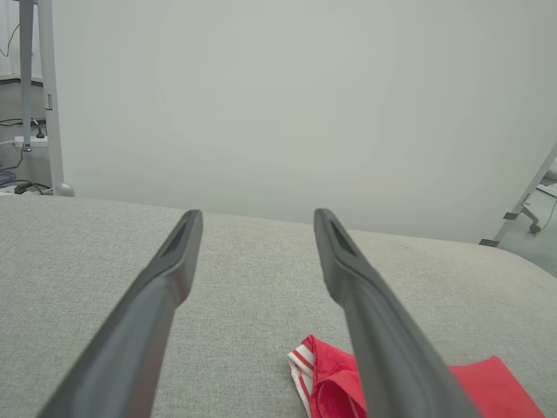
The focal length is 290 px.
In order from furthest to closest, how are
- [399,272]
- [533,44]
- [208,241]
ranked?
1. [533,44]
2. [399,272]
3. [208,241]

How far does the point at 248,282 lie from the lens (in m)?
0.334

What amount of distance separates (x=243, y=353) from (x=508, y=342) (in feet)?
1.082

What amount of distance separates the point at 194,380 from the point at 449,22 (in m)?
0.748

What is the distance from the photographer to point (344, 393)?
0.211 metres

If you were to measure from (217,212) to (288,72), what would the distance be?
0.375 metres

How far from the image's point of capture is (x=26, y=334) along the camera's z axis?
212 mm

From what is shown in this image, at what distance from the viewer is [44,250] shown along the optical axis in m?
0.297

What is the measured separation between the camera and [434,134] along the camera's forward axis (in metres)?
0.696

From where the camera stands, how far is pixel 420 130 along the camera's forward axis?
68.7 cm

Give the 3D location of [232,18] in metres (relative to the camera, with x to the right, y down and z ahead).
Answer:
(-0.089, -0.374, 0.528)

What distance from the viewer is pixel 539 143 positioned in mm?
738

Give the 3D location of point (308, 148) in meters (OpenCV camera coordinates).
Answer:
(0.069, -0.145, 0.677)

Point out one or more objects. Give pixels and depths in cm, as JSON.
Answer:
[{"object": "garment", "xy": [480, 386], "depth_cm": 27.9}]

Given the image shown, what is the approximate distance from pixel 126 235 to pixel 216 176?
1.158 feet

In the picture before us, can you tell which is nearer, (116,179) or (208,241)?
(208,241)

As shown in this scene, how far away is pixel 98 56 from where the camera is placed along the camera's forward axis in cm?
52.9

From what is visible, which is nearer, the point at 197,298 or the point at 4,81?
the point at 197,298
